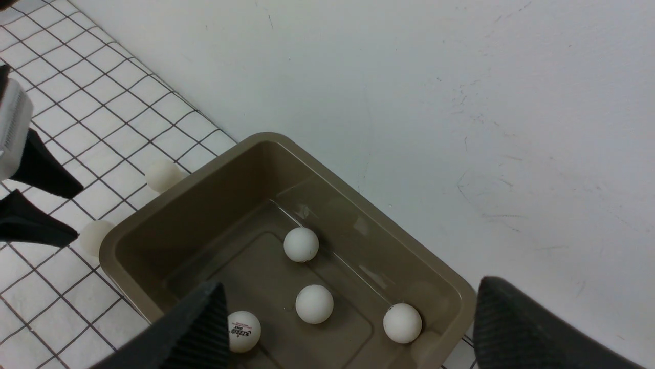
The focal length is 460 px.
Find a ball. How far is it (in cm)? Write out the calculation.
Pixel: (301, 240)
Opposite edges: (283, 244), (318, 244)
Size in pixels = 318 - 283 = 35 px
True size: about 4.0 cm
Depth = focal length * true size / size in pixels = 460 * 4.0 / 35 = 52.6 cm
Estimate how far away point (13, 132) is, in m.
0.34
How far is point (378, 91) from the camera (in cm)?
38.6
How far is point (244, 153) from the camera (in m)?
0.52
